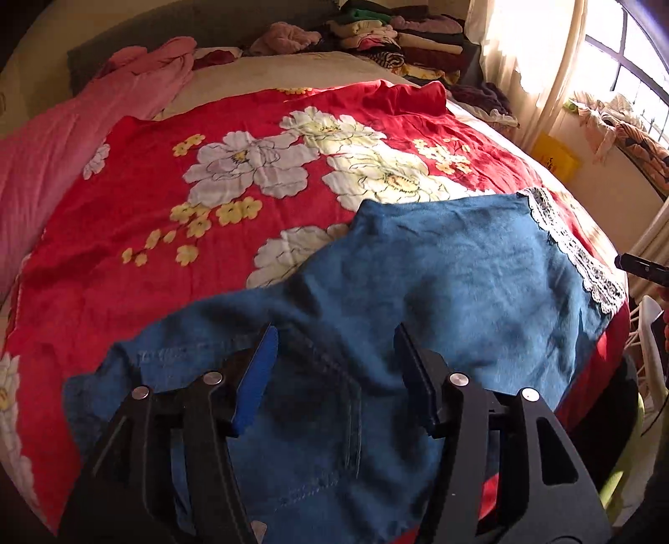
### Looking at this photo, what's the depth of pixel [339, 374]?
Around 141 millimeters.

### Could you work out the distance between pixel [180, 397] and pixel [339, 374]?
Around 94 millimeters.

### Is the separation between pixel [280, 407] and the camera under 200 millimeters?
Yes.

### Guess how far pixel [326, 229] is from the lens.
Around 223 millimeters.

